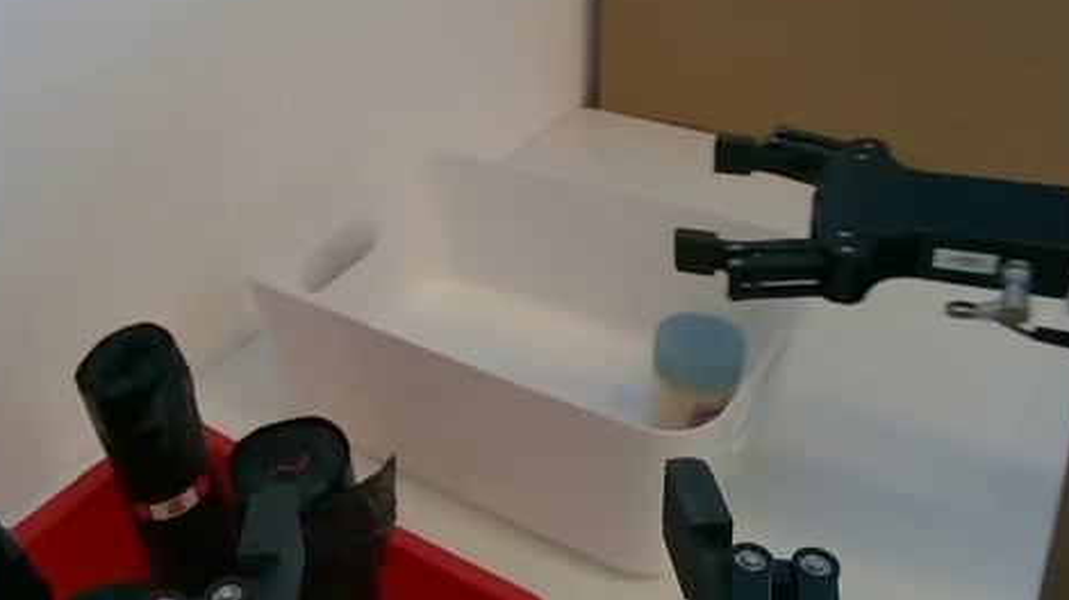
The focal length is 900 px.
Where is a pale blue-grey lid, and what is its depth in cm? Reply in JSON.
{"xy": [697, 346], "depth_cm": 48.4}
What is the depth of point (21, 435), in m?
0.519
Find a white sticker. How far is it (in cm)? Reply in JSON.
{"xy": [945, 260], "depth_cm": 35.0}
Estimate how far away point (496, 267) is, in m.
0.656
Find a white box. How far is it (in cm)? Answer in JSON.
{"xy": [469, 321], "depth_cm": 64.9}
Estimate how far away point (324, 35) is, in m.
0.639
